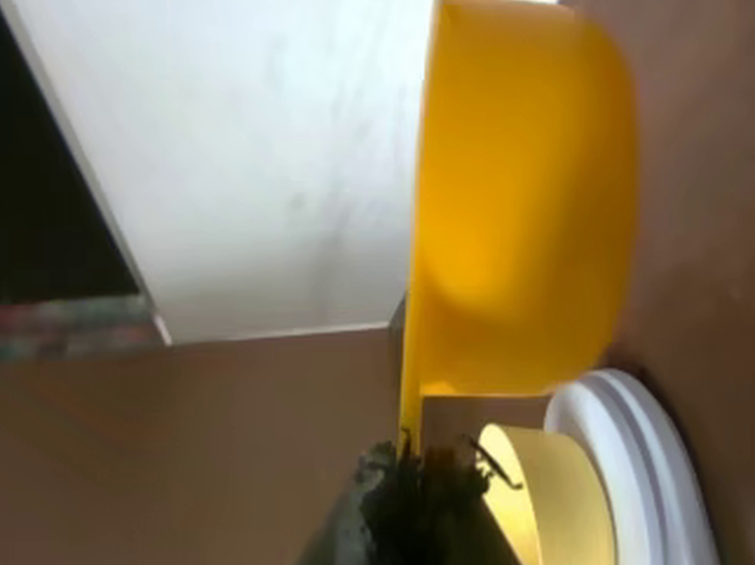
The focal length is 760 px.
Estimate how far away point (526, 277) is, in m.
0.095
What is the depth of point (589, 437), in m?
0.418
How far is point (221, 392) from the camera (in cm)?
119.1
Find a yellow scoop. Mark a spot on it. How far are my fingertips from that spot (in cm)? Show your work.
Where the fingertips would meet: at (416, 480), depth ≈ 9.5 cm
Yellow scoop: at (526, 198), depth ≈ 9.5 cm
Ahead = object depth - fingertip depth = 9.5 - 9.5 = 0.0 cm
Right of the fingertips ≈ 1.4 cm
Down from the fingertips ≈ -3.5 cm
Total distance = √(ahead² + right² + down²) = √(0.0² + 1.4² + (-3.5)²) = 3.8 cm
